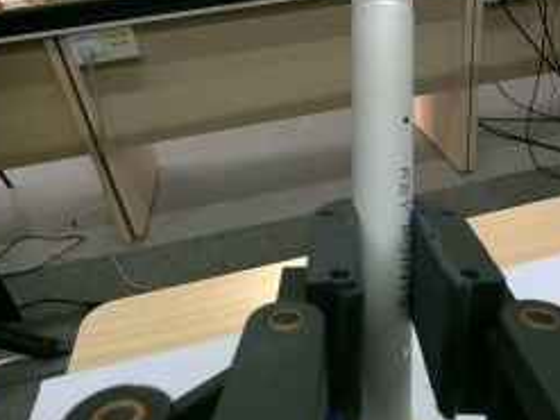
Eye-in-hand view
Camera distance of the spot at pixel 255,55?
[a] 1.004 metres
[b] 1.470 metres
b

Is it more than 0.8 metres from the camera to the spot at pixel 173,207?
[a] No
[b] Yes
b

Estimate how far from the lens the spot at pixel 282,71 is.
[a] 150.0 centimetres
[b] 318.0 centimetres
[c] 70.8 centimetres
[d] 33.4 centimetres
a

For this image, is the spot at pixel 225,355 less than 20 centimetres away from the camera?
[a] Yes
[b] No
b

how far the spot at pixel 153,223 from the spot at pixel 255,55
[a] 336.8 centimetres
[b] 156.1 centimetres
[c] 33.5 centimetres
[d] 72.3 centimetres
d

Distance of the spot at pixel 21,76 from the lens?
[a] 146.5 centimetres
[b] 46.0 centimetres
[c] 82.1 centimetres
a

